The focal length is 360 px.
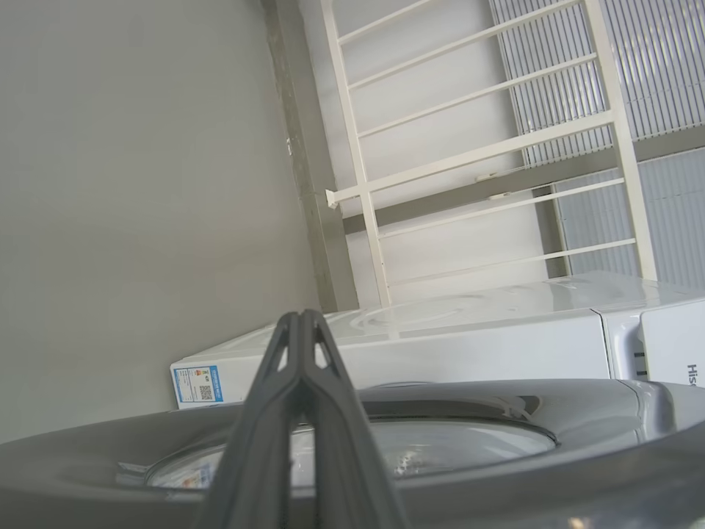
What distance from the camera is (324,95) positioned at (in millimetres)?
1261

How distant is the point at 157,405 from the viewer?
0.597 meters

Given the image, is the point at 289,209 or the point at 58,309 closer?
the point at 58,309

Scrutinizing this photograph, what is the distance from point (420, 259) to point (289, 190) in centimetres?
50.9

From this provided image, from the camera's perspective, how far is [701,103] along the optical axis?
993 mm

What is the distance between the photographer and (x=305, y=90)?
1.225 meters

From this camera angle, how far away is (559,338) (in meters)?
0.416

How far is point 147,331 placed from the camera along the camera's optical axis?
60.4 centimetres

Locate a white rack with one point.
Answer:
[466, 146]

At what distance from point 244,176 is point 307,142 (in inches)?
12.80

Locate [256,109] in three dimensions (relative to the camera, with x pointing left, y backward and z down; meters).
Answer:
(0.306, -1.107, -0.495)

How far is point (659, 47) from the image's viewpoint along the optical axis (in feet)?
3.266

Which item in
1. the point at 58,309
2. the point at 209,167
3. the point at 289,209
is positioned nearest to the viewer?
the point at 58,309

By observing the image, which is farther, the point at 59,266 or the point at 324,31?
the point at 324,31

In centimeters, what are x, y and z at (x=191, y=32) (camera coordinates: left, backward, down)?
(41.5, -86.1, -60.3)

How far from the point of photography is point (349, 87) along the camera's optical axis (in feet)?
3.920

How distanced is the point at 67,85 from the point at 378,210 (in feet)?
3.089

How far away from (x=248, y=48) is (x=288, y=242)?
2.170 feet
